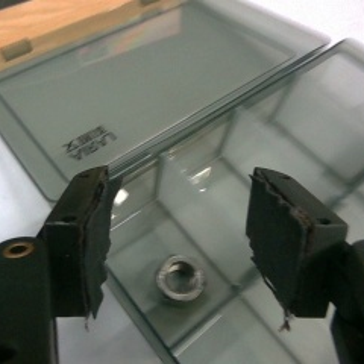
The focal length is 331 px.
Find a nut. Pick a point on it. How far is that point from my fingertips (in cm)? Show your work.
Where the fingertips would meet: pixel (178, 203), depth ≈ 11.4 cm
Nut: pixel (179, 277), depth ≈ 15.7 cm
Ahead = object depth − fingertip depth = 15.7 − 11.4 = 4.3 cm
Right of the fingertips ≈ 0.4 cm
Down from the fingertips ≈ 3.8 cm
Straight-line distance = √(ahead² + right² + down²) = √(4.3² + 0.4² + 3.8²) = 5.8 cm
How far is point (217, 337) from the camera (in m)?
0.146
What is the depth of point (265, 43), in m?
0.239
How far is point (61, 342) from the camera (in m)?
0.143
